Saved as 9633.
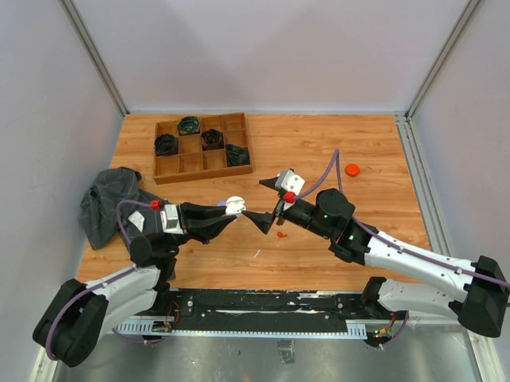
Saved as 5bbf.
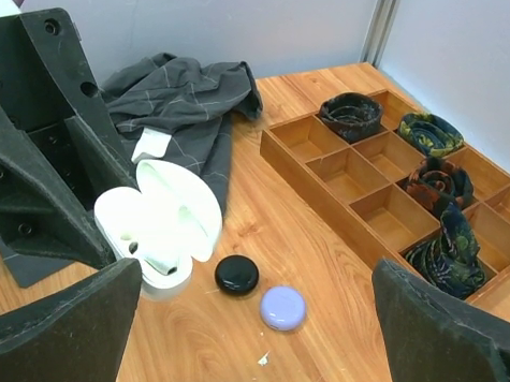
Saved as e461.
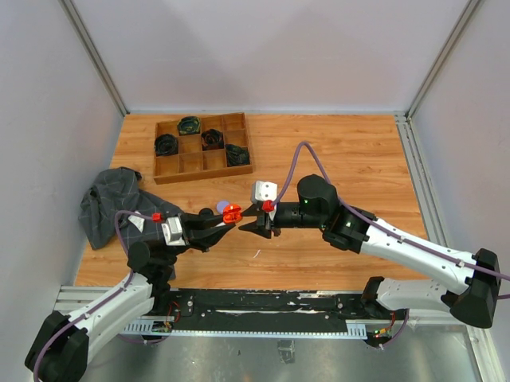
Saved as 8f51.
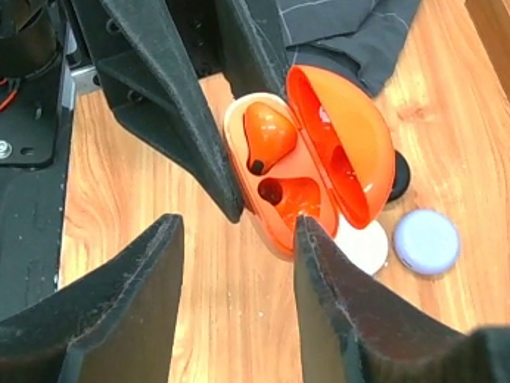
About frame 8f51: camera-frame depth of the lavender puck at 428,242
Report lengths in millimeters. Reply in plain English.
The estimated depth of the lavender puck at 428,242 from the camera is 421 millimetres.
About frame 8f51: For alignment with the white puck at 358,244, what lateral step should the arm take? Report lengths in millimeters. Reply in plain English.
The sideways correction needed to align the end effector with the white puck at 358,244 is 76 millimetres right.
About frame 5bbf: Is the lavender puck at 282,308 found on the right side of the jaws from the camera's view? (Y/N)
Y
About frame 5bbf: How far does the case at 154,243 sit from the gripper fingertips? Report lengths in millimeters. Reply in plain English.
Measured at the fingertips, my distance to the case at 154,243 is 41 millimetres.
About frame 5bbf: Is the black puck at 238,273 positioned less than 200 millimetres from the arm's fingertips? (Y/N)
N
